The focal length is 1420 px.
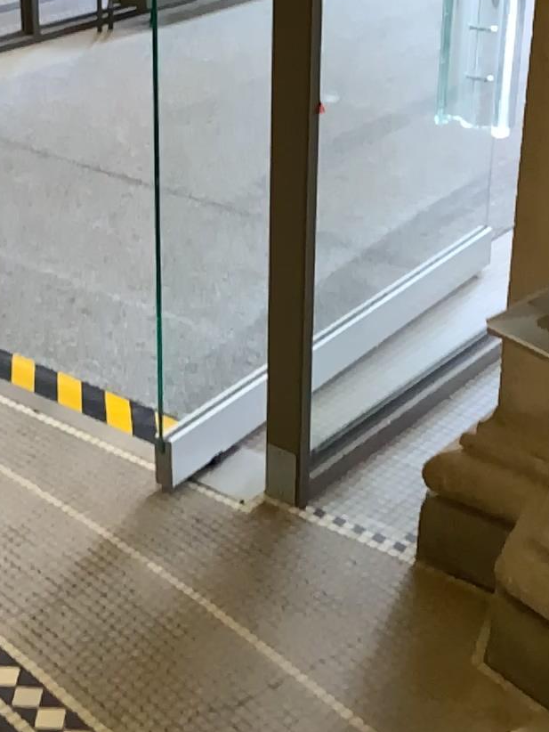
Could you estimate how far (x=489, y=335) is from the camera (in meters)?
3.36

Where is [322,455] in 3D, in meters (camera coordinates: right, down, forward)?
(0.09, 0.17, 2.82)

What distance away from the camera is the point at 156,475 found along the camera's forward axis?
2.75 metres

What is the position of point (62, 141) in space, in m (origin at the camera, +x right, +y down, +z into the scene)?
(-0.67, -0.70, 4.41)

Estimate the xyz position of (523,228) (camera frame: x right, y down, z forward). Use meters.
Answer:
(0.40, -0.22, 2.30)

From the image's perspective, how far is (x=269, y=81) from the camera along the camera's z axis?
2.35 metres

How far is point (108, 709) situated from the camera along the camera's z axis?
220 cm

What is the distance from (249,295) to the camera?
344 cm

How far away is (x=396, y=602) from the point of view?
2457mm

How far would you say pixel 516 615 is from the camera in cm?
234

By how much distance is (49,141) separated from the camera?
174 inches

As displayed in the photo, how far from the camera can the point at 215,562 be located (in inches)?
100
